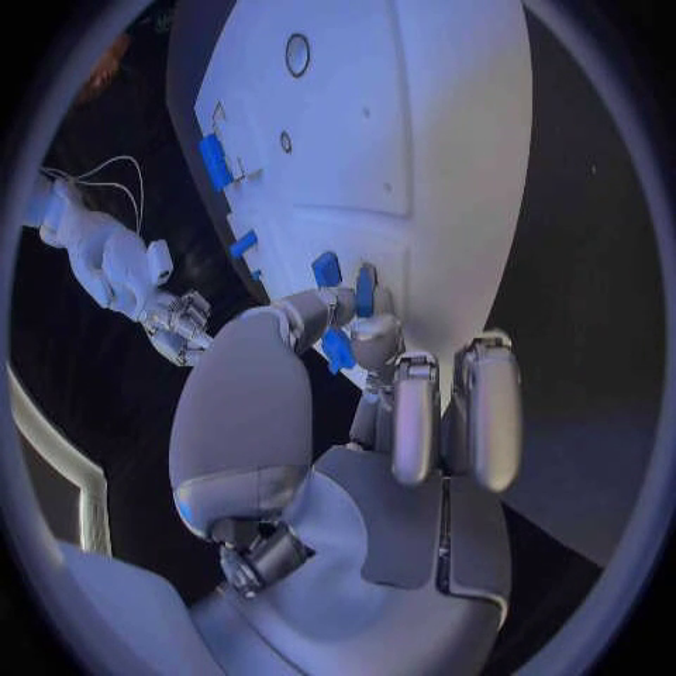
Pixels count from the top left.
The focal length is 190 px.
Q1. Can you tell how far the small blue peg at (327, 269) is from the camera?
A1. 5.7 inches

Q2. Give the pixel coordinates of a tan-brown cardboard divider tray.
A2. I can't spot any tan-brown cardboard divider tray.

